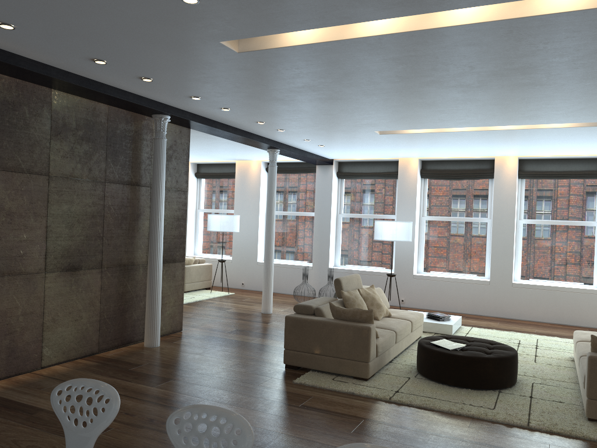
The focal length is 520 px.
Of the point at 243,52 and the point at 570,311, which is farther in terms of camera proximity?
the point at 570,311

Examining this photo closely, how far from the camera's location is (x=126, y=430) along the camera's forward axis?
12.9 feet

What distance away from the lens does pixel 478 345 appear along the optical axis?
569 centimetres

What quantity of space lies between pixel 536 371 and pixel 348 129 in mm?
3953

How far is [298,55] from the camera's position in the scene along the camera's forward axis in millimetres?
4238

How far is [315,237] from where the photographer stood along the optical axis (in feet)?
37.1

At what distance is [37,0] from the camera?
3350 millimetres

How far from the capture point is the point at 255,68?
4.65 metres

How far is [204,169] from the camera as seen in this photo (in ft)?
42.6

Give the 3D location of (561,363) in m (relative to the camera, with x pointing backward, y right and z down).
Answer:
(-6.40, 3.26, 1.73)

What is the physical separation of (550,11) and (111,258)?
5.10 meters

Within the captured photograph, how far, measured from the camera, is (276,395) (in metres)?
4.84

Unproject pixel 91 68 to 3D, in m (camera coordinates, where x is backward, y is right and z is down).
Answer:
(-4.87, -1.95, -1.46)

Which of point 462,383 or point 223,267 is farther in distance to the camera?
point 223,267

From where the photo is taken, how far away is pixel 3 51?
441cm

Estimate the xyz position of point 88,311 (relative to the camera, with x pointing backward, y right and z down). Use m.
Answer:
(-5.88, -2.39, 0.99)

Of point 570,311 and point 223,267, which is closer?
point 570,311

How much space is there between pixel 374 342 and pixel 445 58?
291 centimetres

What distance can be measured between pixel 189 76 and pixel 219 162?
7575mm

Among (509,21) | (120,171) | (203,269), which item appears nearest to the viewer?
(509,21)

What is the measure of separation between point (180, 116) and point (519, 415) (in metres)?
4.99

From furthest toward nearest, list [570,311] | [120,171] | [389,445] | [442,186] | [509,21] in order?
[442,186], [570,311], [120,171], [389,445], [509,21]

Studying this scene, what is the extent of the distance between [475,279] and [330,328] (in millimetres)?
5402
